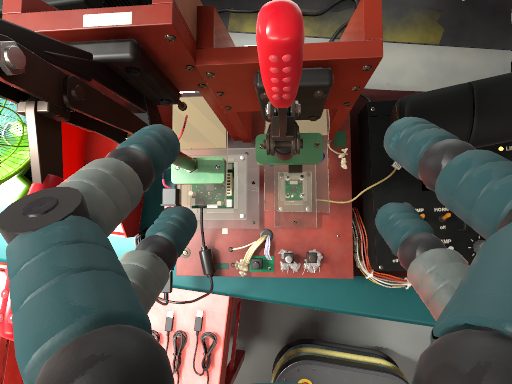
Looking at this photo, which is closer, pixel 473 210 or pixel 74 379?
pixel 74 379

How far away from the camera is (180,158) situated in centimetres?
31.9

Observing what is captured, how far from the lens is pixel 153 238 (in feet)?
0.39

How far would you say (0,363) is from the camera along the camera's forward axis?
530 millimetres

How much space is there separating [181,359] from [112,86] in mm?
647

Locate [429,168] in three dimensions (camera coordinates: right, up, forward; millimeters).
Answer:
(49, 7, 90)

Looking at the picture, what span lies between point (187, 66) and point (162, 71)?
0.062 feet

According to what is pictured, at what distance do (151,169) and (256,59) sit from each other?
14.2 cm

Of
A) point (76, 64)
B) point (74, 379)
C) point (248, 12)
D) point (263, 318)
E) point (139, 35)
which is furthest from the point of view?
point (263, 318)

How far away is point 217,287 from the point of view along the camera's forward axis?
0.49 m

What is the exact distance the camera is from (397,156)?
104 mm

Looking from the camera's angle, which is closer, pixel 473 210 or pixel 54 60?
pixel 473 210

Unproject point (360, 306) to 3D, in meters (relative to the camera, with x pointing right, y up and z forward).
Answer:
(0.152, -0.167, 0.469)

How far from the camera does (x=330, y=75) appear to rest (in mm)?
216

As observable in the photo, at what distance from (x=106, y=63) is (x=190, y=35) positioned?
0.06m

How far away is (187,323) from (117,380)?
70.8 centimetres

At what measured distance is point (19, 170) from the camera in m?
0.49

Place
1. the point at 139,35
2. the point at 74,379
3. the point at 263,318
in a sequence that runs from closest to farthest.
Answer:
the point at 74,379
the point at 139,35
the point at 263,318

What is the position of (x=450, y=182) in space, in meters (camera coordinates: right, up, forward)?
(0.050, 0.002, 0.082)

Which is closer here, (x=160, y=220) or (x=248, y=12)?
(x=160, y=220)

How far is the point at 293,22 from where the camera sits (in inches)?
3.95

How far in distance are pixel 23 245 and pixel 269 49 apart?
3.42 inches

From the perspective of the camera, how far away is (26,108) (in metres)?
0.14
